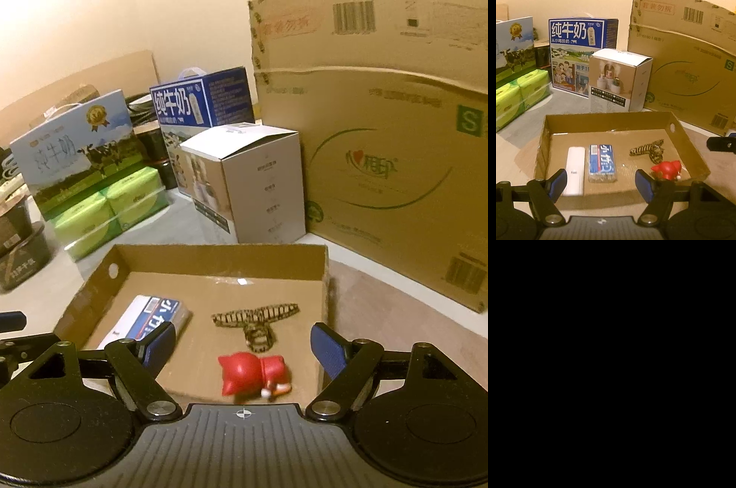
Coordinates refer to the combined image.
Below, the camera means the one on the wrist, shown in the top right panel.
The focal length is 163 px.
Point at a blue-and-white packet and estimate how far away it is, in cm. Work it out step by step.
Location: (602, 161)
Edges: (588, 163), (614, 163)
Apparent size = 614 - 588 = 26 px
True size ≈ 5.1 cm
Depth = focal length * true size / apparent size = 163 * 5.1 / 26 = 32.0 cm
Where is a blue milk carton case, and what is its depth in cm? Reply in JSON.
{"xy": [582, 53], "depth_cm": 47.3}
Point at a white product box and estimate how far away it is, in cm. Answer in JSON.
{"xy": [619, 81], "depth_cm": 38.4}
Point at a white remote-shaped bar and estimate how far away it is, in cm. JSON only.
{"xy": [574, 168], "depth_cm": 32.4}
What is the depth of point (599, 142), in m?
0.406
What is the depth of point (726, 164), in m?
0.362
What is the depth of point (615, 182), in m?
0.324
